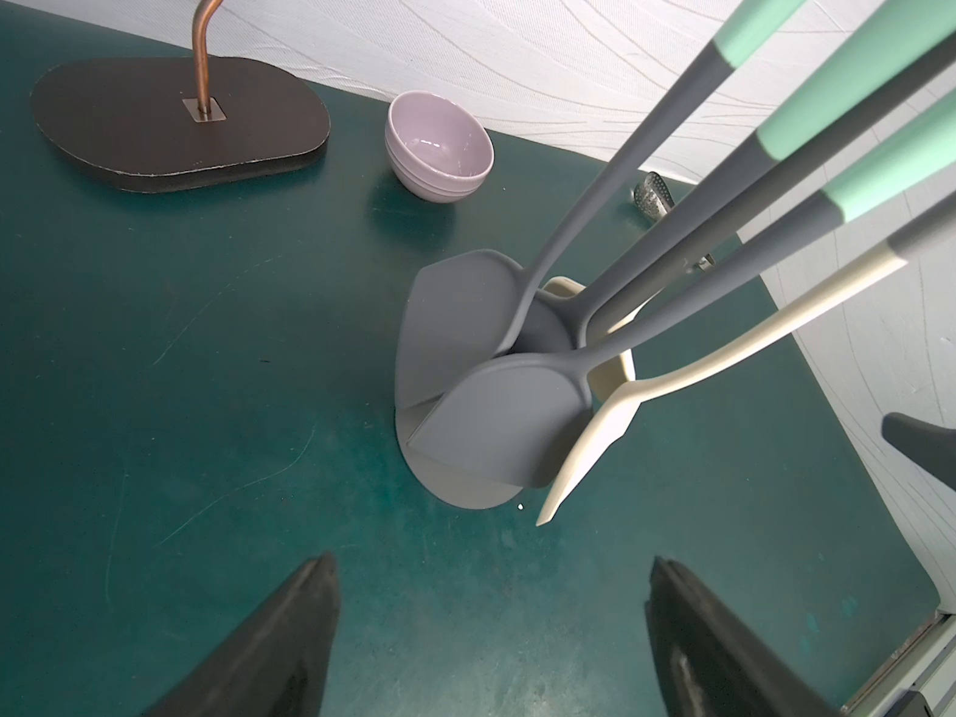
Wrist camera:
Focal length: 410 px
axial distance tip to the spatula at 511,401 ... 0.104 meters
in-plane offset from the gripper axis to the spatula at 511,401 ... 0.008 meters to the right / 0.021 meters down
